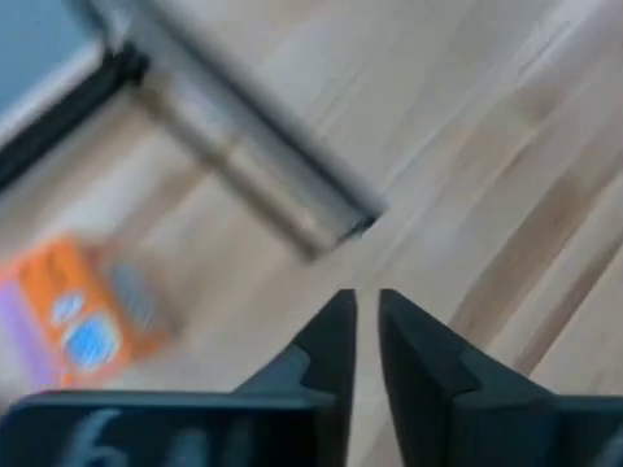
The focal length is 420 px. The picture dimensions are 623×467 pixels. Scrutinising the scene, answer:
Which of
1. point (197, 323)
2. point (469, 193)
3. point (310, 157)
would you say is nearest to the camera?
point (310, 157)

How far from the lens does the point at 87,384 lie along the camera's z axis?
20.4cm

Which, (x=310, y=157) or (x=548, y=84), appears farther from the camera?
(x=548, y=84)

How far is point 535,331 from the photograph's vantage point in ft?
1.157

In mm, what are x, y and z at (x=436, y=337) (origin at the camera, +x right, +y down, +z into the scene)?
(23, 19, 76)

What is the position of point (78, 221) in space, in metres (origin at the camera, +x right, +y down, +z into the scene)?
(-0.175, -0.009, 0.325)

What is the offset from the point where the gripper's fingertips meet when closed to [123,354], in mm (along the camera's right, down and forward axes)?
(-108, 39, 101)

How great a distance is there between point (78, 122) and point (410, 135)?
0.270m

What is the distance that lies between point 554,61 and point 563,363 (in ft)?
0.933

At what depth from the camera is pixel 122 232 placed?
1.075 ft

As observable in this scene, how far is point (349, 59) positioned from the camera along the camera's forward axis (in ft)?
1.215

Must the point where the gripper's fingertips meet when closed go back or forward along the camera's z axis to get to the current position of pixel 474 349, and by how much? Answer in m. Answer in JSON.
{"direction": "back", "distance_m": 0.039}

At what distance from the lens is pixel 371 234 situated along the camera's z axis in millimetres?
350

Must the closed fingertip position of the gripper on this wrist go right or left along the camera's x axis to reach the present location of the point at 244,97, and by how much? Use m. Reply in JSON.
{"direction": "left", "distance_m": 0.047}

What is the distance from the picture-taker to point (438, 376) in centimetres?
6.2

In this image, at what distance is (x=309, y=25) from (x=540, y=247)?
0.933 ft

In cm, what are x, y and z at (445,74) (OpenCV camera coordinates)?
(12.3, -14.6, 37.9)

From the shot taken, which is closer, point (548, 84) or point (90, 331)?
point (90, 331)

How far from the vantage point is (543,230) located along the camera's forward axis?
0.367 metres

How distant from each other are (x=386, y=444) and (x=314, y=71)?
31.4 centimetres

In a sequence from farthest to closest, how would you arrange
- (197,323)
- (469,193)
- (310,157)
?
(469,193) → (197,323) → (310,157)

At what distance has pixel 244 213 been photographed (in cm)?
34.0

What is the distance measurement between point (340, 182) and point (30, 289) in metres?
0.156

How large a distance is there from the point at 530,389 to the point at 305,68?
34.9 cm

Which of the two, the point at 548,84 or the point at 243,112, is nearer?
the point at 243,112

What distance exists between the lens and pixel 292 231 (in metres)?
0.342

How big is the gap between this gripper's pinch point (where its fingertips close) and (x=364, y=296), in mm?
236
